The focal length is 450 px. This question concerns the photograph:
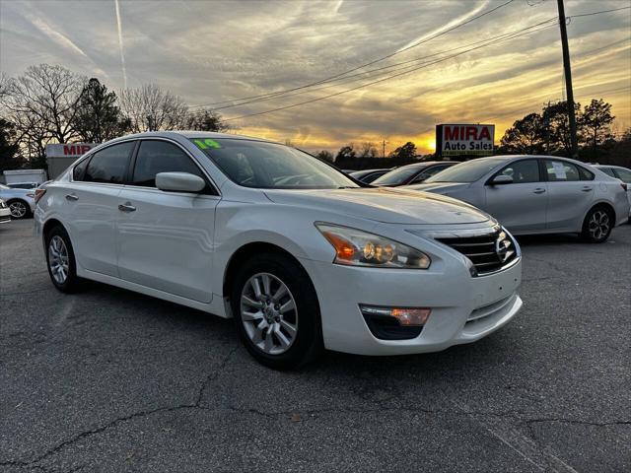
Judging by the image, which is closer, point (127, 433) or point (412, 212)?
point (127, 433)

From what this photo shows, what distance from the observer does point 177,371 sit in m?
2.96

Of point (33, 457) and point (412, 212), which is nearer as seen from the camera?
point (33, 457)

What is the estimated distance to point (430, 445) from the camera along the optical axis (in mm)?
2141

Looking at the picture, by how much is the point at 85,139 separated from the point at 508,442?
190 feet

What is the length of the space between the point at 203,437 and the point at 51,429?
789 millimetres

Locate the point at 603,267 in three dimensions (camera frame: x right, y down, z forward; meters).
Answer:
(3.81, 0.41, 6.00)

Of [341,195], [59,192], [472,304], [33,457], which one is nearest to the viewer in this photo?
[33,457]

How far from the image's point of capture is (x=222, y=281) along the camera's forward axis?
3.12 metres

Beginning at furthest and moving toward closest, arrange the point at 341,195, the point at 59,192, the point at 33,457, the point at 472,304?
the point at 59,192, the point at 341,195, the point at 472,304, the point at 33,457

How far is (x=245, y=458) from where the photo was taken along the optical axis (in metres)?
2.06

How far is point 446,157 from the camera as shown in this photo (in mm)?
23656

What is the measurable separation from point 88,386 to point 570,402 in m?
2.80

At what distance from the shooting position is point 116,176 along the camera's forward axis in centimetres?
419

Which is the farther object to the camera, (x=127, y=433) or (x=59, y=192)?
(x=59, y=192)

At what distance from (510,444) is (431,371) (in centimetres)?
78

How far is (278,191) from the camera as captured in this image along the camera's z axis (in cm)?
309

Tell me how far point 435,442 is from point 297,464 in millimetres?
669

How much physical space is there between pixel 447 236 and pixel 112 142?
342 centimetres

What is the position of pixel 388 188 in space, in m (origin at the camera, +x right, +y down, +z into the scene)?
(0.63, -0.41, 3.87)

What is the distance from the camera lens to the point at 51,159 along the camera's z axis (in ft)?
86.7

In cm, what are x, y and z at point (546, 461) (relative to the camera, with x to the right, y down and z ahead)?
(103, 100, 202)

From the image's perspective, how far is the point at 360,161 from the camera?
6228 centimetres
